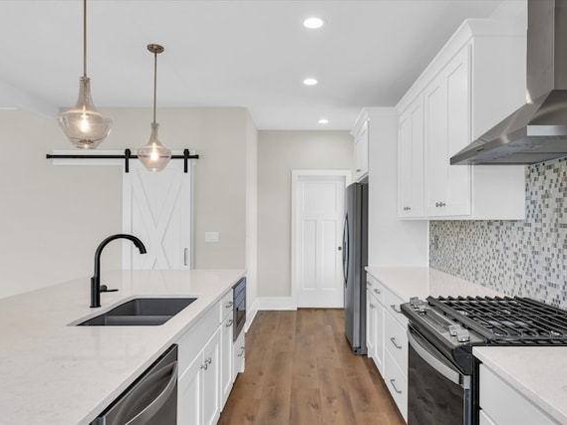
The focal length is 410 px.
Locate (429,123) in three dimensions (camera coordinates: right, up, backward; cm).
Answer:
(101, 61, -281)

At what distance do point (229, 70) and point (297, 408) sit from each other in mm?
2800

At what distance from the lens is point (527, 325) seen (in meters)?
1.62

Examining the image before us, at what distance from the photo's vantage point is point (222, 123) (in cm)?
481

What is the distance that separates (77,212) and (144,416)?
13.8ft

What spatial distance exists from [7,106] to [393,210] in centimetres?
432

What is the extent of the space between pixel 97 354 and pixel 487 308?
170cm

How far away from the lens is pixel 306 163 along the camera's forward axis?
5.92m

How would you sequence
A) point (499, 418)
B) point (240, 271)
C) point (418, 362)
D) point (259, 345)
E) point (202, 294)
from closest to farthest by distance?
1. point (499, 418)
2. point (418, 362)
3. point (202, 294)
4. point (240, 271)
5. point (259, 345)

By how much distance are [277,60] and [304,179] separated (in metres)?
2.79

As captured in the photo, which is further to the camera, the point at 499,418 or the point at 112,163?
the point at 112,163

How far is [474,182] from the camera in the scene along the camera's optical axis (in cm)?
220

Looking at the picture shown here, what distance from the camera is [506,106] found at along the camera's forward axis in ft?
7.00

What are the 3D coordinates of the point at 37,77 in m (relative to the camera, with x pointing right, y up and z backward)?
(-2.33, 1.28, -3.87)

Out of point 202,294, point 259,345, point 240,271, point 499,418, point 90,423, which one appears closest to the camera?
point 90,423

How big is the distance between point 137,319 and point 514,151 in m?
1.91

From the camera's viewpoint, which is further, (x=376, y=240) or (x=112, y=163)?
(x=112, y=163)

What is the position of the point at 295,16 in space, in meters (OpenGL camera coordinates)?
(0.08, 1.28, -2.65)

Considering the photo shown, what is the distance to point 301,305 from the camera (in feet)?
19.8

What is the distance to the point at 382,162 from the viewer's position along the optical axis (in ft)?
12.6

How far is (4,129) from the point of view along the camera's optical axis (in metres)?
4.88

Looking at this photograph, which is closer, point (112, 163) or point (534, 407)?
point (534, 407)

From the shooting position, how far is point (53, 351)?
1.29 m
